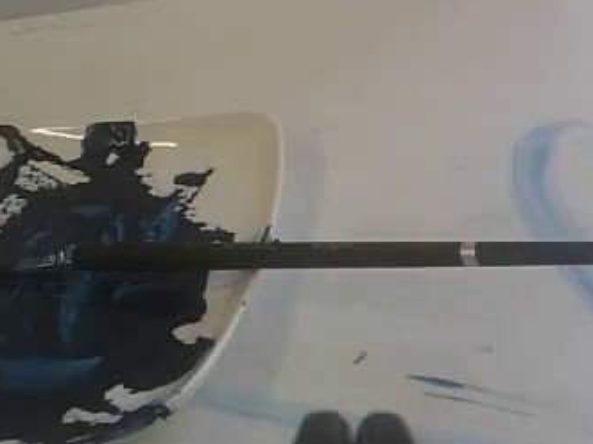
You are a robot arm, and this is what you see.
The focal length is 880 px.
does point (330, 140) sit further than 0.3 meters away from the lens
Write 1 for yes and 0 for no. 1
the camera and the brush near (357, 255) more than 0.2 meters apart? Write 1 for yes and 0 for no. 1
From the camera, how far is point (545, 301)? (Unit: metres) 0.364
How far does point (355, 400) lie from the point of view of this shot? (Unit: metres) 0.336
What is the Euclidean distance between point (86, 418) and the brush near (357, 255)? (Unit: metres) 0.123
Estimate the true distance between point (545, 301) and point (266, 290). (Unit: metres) 0.123
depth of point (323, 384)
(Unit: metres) 0.346
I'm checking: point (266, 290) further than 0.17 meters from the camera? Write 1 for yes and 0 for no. 1
